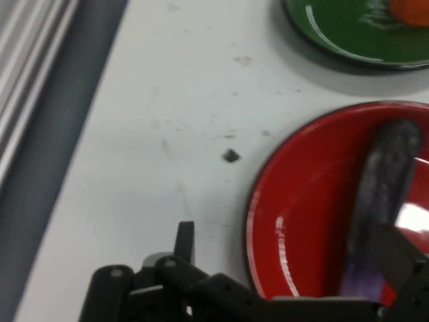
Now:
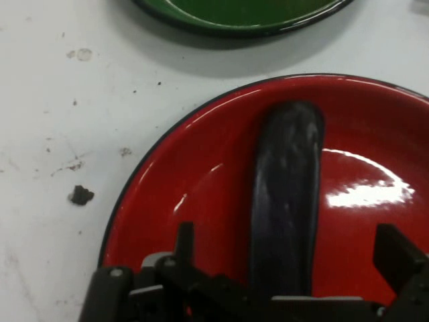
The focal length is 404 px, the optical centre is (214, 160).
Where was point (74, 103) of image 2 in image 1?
[234, 94]
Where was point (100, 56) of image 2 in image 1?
[257, 63]
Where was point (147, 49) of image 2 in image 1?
[293, 64]
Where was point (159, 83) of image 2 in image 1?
[298, 90]
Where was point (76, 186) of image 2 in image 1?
[228, 149]
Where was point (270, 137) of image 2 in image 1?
[382, 141]
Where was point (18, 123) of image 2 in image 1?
[194, 99]
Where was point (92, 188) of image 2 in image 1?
[240, 152]
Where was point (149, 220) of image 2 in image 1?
[282, 180]
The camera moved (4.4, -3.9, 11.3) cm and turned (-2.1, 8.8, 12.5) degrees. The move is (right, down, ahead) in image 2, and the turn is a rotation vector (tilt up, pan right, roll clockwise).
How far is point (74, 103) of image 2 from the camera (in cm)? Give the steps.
In image 1: (234, 94)
Lens distortion: small
Without the rotation = (234, 94) rotated by (2.1, -8.8, -12.5) degrees = (156, 82)
Shift in x = 156 − 74 = 82 px
Pixels from centre = 156 − 214 = -58 px
Depth = (focal length × move right − pixels from centre × move ahead) / shift = (404 × 4.4 − (-58) × 11.3) / 82 = (1777.6 − (-655.4)) / 82 = 2433 / 82 = 29.7 cm
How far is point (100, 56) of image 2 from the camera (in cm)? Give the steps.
In image 1: (257, 63)
Lens distortion: small
Without the rotation = (257, 63) rotated by (2.1, -8.8, -12.5) degrees = (172, 47)
Shift in x = 172 − 100 = 72 px
Pixels from centre = 172 − 214 = -42 px
Depth = (focal length × move right − pixels from centre × move ahead) / shift = (404 × 4.4 − (-42) × 11.3) / 72 = (1777.6 − (-474.6)) / 72 = 2252.2 / 72 = 31.3 cm
